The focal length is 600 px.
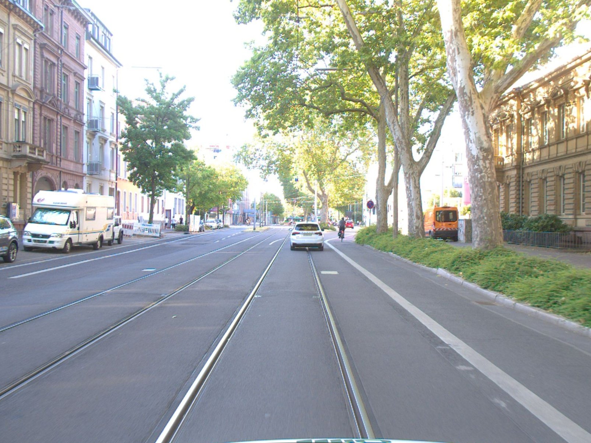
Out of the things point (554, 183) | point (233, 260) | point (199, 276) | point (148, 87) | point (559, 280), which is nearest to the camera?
point (559, 280)

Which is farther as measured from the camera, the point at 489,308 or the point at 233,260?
the point at 233,260

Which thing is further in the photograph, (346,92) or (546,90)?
(346,92)

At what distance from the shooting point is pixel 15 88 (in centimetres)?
3530

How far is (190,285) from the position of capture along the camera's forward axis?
1357 centimetres

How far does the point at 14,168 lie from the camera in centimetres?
3552

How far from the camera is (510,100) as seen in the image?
140ft

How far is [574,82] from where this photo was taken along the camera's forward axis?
33557mm

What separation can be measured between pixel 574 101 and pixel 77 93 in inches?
1417

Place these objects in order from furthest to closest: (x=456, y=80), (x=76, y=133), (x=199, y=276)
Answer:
(x=76, y=133) → (x=456, y=80) → (x=199, y=276)

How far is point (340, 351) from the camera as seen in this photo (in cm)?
698

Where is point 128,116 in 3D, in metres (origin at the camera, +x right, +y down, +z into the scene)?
(-14.11, -8.50, 50.81)

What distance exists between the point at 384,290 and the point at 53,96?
35.1 meters

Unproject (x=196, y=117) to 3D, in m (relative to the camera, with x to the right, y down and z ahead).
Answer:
(-8.74, -8.70, 52.75)

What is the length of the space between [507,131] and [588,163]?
12.3m

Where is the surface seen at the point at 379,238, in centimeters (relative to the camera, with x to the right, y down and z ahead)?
(486, 94, 3454)

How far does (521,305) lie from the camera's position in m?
11.1

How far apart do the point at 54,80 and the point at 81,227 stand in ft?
55.0

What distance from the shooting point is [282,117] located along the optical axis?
41262mm

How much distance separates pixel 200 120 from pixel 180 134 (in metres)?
3.08

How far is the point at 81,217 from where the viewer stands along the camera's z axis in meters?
29.3

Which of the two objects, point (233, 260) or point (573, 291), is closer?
point (573, 291)

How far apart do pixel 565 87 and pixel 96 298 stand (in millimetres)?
32238
